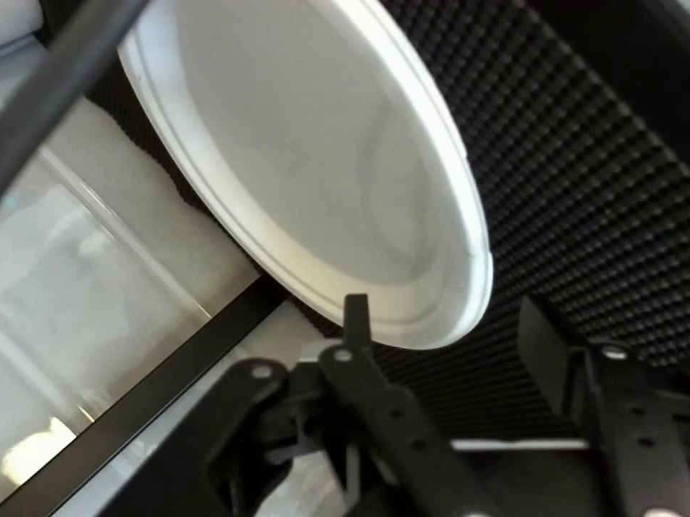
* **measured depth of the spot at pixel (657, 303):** 0.161m
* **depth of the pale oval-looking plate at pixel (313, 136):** 0.223m
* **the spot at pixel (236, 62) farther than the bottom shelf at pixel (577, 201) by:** 0.067m
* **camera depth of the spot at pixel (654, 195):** 0.140m
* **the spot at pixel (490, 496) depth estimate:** 0.073m
